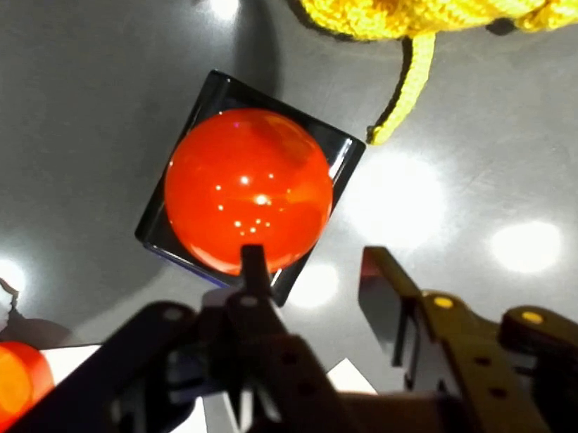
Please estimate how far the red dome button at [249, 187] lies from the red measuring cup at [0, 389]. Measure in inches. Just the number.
10.6
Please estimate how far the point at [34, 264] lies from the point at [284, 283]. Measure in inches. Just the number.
7.9
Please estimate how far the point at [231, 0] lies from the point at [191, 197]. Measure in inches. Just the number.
6.5
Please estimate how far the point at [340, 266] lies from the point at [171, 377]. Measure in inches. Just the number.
10.7
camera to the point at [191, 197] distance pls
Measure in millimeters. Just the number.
256
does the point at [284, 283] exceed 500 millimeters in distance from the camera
No.
